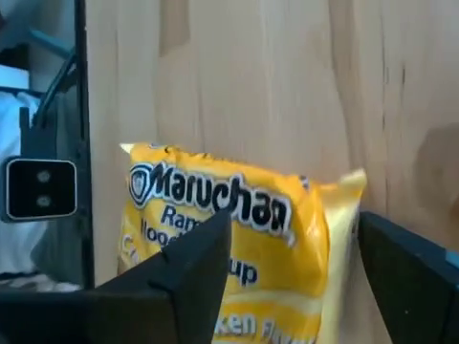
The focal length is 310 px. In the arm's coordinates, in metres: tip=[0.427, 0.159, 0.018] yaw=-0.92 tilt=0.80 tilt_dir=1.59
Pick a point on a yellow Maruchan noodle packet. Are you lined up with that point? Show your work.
Yellow Maruchan noodle packet: pixel (295, 213)
Where the gripper would land if lowered straight down: (296, 225)
Error right in the picture ≈ 0.007 m
Error up in the picture ≈ 0.005 m
Picture right, in the arm's axes = (cos(yaw), sin(yaw)) = (cos(-0.92), sin(-0.92)) = (0.606, -0.796)
Picture up, in the arm's axes = (-sin(yaw), cos(yaw)) = (0.796, 0.606)
Move = error right · picture right + error up · picture up = 0.007 · (0.606, -0.796) + 0.005 · (0.796, 0.606) = (0.008, -0.003) m
Goal = tip + move = (0.427, 0.159) + (0.008, -0.003) = (0.435, 0.156) m
Distance to move = √(0.008² + (-0.003)²) = 0.009 m
Lined up (within 0.02 m)? 0.009 < 0.02, so yes
